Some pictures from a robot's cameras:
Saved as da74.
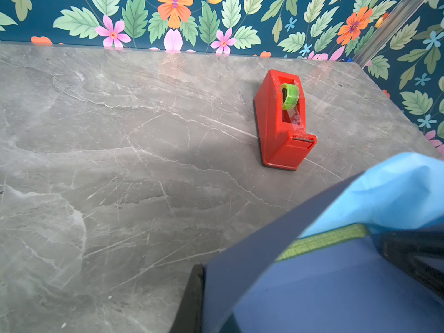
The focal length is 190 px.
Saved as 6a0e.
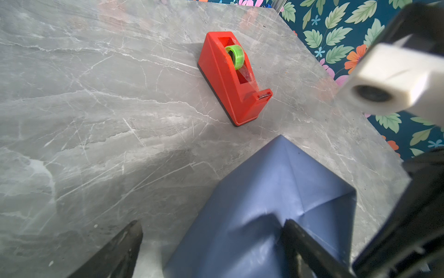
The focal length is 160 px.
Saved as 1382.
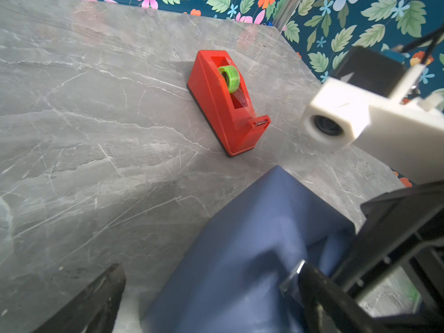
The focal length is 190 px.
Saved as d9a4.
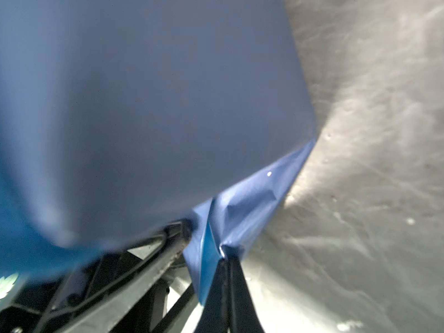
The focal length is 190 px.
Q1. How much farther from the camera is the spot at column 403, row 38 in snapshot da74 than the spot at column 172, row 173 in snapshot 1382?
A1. 0.318m

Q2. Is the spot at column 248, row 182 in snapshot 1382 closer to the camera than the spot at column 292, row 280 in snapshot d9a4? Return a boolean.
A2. false

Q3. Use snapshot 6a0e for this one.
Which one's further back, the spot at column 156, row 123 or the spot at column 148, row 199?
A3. the spot at column 156, row 123

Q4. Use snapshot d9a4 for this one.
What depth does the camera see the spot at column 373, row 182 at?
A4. 0.064m

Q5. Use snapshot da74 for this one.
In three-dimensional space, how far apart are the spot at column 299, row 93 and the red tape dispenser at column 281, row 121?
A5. 0.053m

